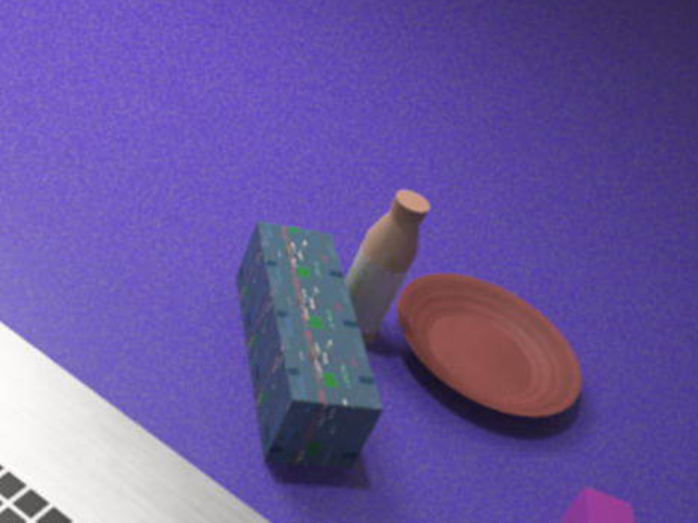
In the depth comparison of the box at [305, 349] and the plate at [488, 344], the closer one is the box.
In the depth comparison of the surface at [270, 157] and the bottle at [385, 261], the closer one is the bottle at [385, 261].
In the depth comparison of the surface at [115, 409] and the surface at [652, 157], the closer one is the surface at [115, 409].
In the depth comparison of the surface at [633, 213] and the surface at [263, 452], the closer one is the surface at [263, 452].
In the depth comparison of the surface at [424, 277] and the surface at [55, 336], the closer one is the surface at [55, 336].
